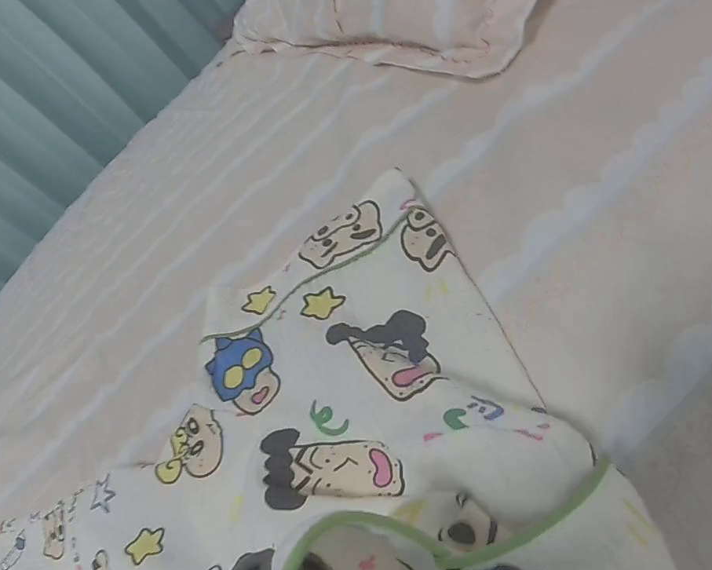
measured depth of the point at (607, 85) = 222mm
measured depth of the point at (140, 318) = 313mm
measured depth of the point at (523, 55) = 279mm
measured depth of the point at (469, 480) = 123mm
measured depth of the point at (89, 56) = 996mm
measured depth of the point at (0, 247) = 1063mm
